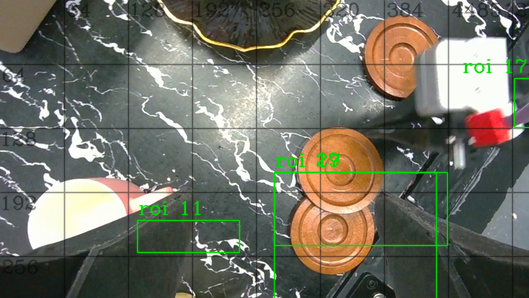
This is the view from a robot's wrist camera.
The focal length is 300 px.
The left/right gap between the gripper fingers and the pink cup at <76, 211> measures 0.197 metres left.
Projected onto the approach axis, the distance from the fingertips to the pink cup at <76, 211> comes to 0.058 metres.
